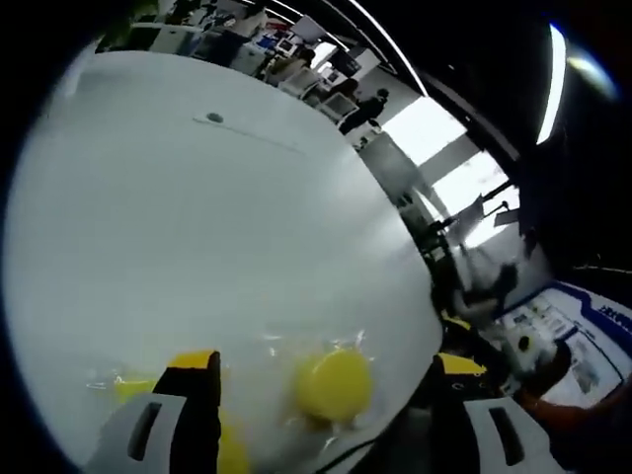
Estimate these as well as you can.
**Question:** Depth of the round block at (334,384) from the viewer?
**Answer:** about 6.5 inches

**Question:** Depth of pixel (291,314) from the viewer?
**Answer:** about 8.8 inches

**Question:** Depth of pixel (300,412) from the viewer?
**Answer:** about 6.5 inches

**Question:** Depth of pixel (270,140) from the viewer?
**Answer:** about 15.4 inches

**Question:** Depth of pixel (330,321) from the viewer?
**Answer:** about 10.2 inches

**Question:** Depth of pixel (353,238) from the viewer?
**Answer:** about 16.2 inches

